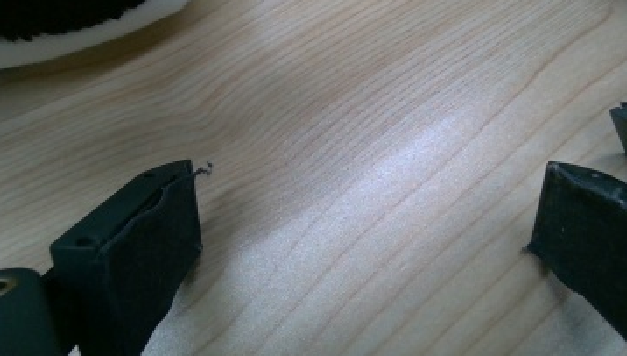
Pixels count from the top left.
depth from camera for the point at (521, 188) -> Roughly 10.2 cm.
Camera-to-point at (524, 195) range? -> Roughly 10.1 cm.
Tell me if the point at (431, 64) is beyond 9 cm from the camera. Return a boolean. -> True
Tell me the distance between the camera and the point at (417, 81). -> Roughly 11.9 cm.
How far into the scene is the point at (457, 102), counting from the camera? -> Roughly 11.5 cm.
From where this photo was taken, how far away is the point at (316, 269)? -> Roughly 9.6 cm.
